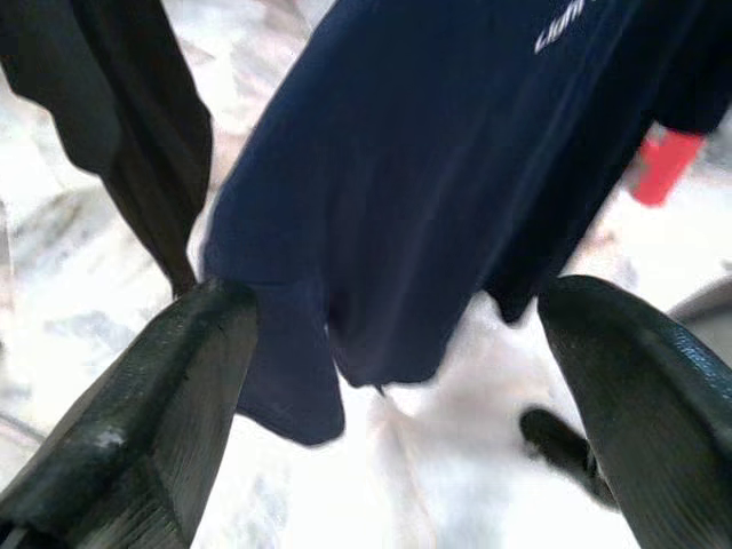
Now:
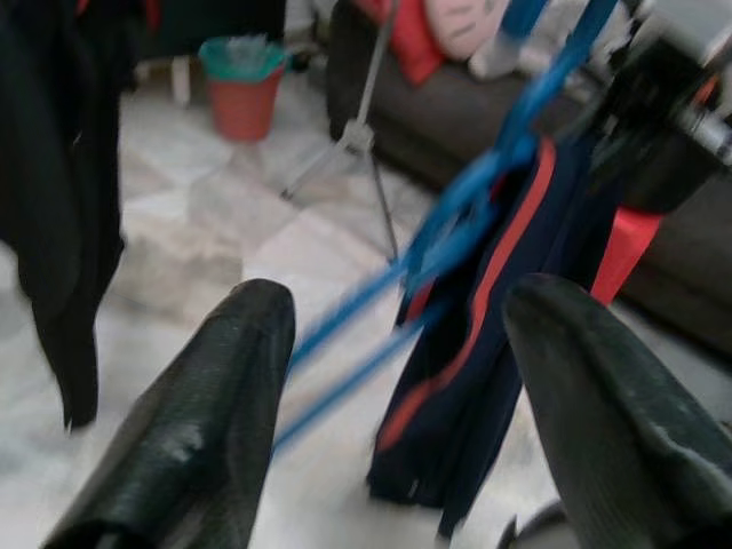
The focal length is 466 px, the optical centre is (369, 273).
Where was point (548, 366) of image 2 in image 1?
on the gripper
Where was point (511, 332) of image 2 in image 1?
on the gripper
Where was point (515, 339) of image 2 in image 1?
on the gripper
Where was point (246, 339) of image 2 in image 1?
on the gripper
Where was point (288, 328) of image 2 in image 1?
on the gripper
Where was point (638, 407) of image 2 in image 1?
on the gripper
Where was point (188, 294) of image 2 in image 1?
hidden
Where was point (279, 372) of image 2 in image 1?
on the gripper
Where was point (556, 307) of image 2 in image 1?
on the gripper
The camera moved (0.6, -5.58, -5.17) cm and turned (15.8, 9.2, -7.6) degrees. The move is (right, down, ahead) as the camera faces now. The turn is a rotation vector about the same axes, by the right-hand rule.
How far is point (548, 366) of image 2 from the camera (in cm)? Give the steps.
In image 1: it moves with the camera, so can't triangulate
Estimated depth ≈ 8.2 cm
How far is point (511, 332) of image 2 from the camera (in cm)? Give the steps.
In image 1: it moves with the camera, so can't triangulate
Estimated depth ≈ 9.9 cm
